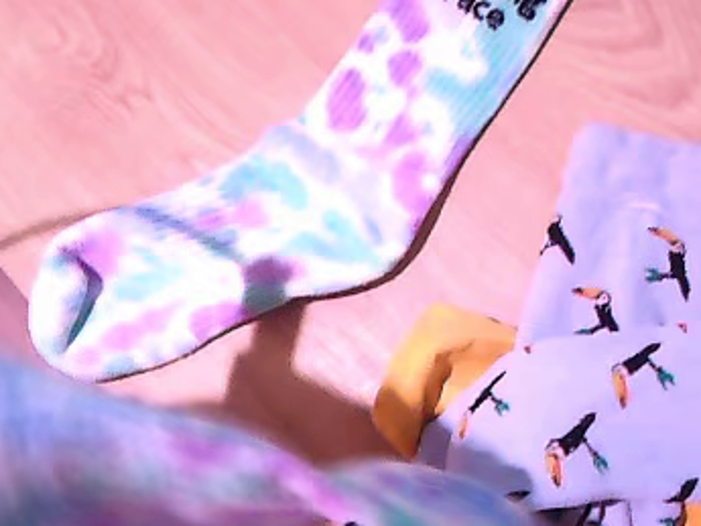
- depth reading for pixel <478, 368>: 36.4 centimeters.
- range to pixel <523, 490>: 32.0 centimeters.
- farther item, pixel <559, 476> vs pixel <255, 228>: Pixel <255, 228>.
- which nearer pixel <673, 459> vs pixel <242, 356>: Pixel <673, 459>.
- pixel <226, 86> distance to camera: 45.8 centimeters.
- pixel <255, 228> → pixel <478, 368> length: 12.3 centimeters.
